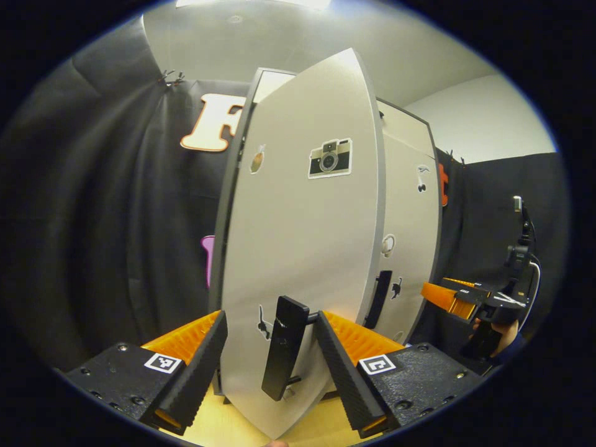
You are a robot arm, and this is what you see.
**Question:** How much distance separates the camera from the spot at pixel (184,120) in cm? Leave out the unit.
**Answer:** 56.2

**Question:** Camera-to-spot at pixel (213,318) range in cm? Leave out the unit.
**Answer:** 11.5

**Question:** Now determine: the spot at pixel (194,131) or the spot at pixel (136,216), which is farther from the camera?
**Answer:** spot at pixel (194,131)

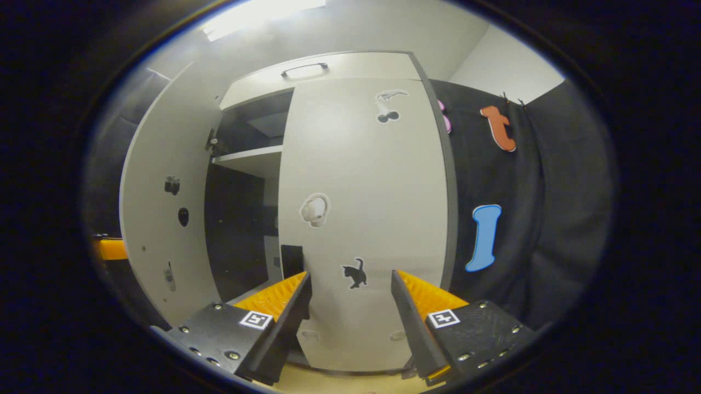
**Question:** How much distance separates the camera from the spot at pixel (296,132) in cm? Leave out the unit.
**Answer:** 26.7

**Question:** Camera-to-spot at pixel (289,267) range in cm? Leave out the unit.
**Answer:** 21.3

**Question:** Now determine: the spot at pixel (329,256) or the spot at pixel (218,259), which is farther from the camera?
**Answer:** spot at pixel (218,259)

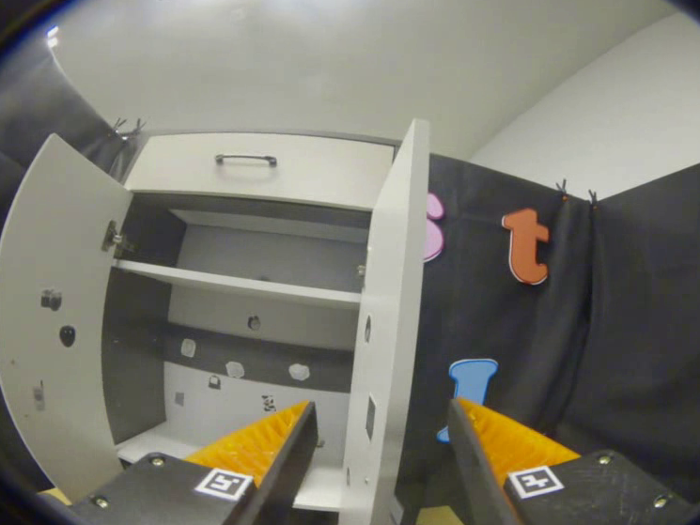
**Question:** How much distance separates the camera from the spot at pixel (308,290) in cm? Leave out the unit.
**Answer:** 45.1

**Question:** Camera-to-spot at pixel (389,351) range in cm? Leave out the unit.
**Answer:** 19.4

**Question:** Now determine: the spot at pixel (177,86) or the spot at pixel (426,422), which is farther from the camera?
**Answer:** spot at pixel (177,86)

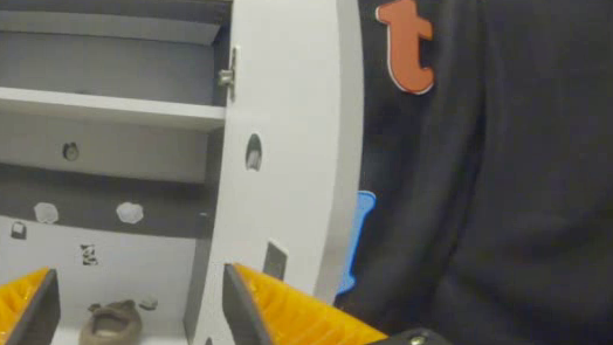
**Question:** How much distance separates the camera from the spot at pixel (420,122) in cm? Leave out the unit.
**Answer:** 91.5

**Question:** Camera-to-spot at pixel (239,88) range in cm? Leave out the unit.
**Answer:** 37.1

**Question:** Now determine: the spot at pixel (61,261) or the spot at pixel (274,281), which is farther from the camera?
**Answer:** spot at pixel (61,261)

